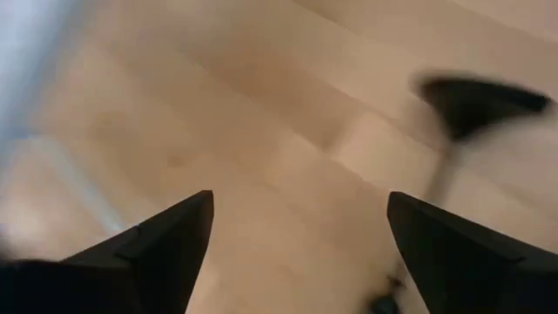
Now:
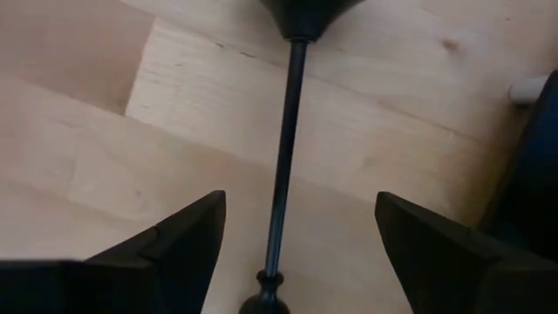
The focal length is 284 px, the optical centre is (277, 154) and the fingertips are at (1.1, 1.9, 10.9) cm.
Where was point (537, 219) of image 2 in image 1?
out of view
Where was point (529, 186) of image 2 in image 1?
out of view
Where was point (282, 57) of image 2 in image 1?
[436, 142]
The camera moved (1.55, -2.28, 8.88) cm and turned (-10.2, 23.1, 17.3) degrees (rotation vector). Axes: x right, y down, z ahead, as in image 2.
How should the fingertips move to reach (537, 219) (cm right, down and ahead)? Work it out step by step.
In image 1: out of view, so can't triangulate
Depth ≈ 11.5 cm
Right of the camera ≈ 10.7 cm
Down from the camera ≈ 2.7 cm
From the fingertips = (right, down, depth) − fingertips = (10.7, 2.7, 11.5) − (1.1, 1.9, 10.9) = (9.6, 0.8, 0.6) cm
If I closed now, would that point be between the fingertips? no
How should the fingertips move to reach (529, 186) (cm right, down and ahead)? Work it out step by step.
In image 1: out of view, so can't triangulate
Depth ≈ 11.6 cm
Right of the camera = (x − centre x) × depth / focal length = (529 − 277) × 11.6 / 284 = 10.3 cm
Down from the camera = (y − centre y) × depth / focal length = (186 − 154) × 11.6 / 284 = 1.3 cm
From the fingertips = (right, down, depth) − fingertips = (10.3, 1.3, 11.6) − (1.1, 1.9, 10.9) = (9.2, -0.6, 0.7) cm
If I closed now, would that point be between the fingertips? no
